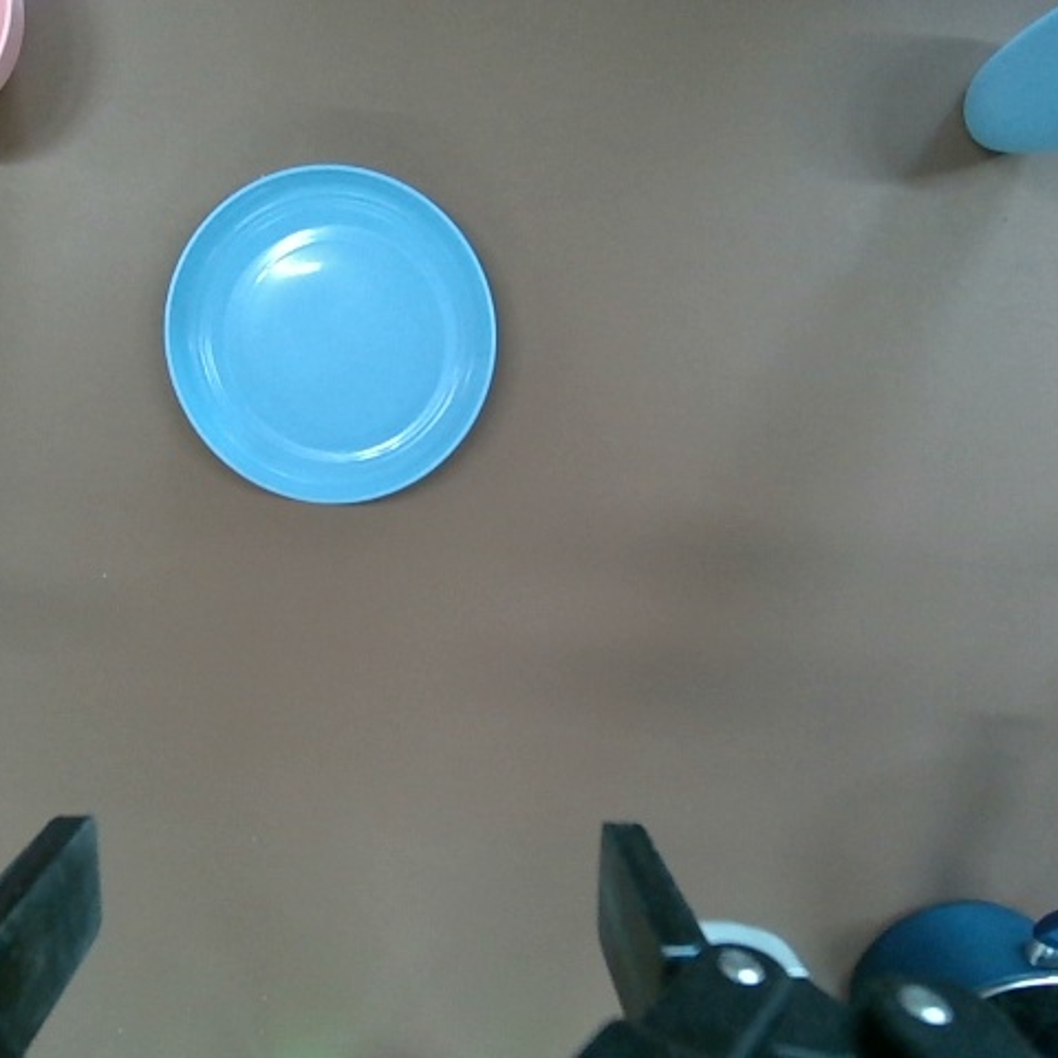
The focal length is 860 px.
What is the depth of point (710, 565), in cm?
56.1
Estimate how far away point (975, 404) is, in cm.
53.4
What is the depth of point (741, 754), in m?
0.59
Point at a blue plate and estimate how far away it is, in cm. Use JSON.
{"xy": [331, 336], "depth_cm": 52.5}
